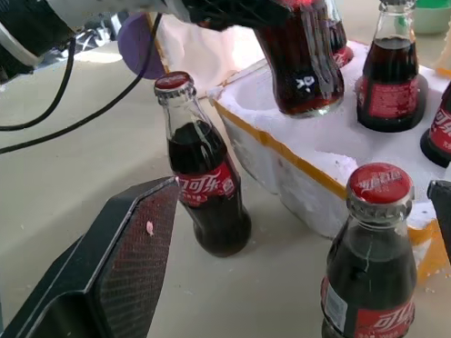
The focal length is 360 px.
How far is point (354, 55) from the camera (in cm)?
39.6
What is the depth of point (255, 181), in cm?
41.2
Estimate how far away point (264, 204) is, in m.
0.391
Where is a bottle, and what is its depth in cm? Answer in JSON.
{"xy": [200, 162], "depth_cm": 27.7}
